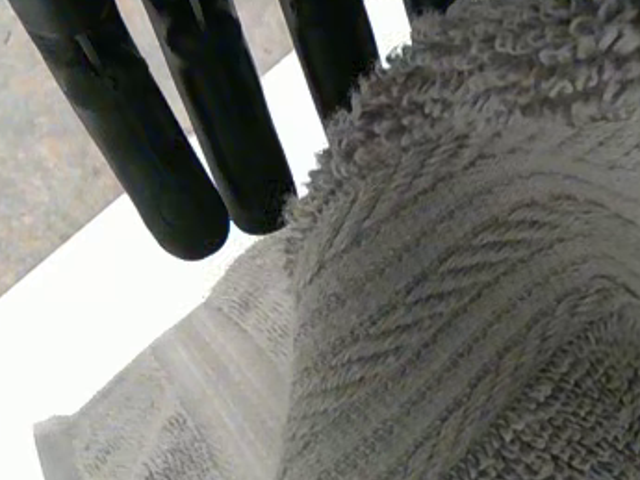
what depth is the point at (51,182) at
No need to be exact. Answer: About 662 mm
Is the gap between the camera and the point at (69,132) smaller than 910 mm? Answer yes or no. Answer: Yes
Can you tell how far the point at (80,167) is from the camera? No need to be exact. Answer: About 667 mm
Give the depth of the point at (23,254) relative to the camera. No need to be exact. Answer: About 671 mm
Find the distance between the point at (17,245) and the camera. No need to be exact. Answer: About 669 mm
